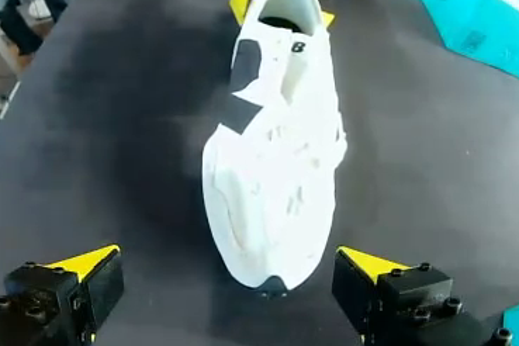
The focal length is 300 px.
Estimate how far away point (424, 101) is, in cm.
32.6
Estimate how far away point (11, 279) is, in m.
0.062
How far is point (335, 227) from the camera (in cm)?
25.5
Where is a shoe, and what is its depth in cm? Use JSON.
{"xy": [272, 156], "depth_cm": 20.0}
